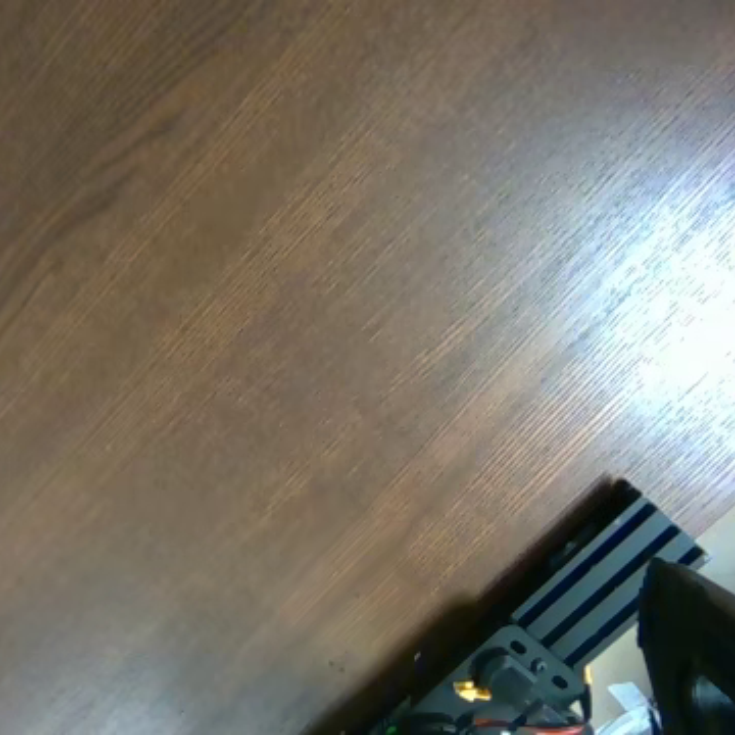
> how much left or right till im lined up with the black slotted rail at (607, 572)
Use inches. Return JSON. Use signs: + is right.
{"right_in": 7.5}
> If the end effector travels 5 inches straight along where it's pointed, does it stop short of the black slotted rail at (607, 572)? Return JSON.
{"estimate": true}
